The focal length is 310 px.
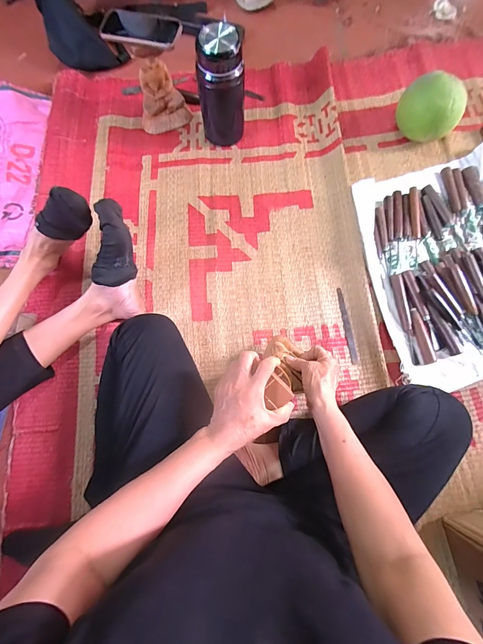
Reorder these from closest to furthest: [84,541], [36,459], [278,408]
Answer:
1. [84,541]
2. [278,408]
3. [36,459]

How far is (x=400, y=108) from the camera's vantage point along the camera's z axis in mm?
694

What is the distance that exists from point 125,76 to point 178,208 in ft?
1.338

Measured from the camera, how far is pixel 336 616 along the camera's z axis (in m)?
0.212

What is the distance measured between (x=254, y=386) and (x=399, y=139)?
0.711 metres

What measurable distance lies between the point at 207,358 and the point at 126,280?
21.8 centimetres

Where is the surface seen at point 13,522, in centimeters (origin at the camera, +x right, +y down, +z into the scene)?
(-40.2, 35.4, 54.7)

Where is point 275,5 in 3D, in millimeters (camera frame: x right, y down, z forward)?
(92, -855, 836)

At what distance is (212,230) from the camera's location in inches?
27.47

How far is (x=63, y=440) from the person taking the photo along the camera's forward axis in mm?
578

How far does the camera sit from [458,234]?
676 millimetres

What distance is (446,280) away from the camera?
0.632 m

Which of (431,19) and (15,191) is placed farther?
(431,19)

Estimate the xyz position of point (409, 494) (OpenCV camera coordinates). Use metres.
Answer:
(0.240, 0.246, 0.443)

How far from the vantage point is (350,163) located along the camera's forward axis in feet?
2.394

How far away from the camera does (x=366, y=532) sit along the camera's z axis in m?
0.344

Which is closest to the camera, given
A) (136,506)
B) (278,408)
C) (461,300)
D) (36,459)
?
(136,506)

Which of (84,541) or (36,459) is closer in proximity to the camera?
(84,541)

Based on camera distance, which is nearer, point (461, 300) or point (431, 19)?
point (461, 300)

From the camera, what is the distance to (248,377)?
0.434 m

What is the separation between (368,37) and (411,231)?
572mm

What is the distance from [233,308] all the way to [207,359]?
0.121m

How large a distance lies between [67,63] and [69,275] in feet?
1.829
